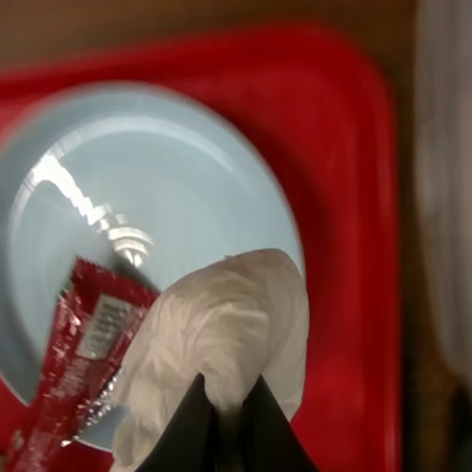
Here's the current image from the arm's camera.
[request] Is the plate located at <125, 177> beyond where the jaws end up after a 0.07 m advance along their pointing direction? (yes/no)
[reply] Yes
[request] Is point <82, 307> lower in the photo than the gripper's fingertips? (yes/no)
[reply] No
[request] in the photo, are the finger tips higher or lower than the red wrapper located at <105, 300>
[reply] Lower
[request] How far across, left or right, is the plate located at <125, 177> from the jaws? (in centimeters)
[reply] 5.4 cm to the left
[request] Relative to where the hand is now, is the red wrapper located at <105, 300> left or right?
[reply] Left
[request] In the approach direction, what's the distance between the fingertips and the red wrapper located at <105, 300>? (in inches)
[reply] 4.3 in
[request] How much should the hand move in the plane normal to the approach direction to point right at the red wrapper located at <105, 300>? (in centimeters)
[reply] 6.2 cm to the left, 4.8 cm down
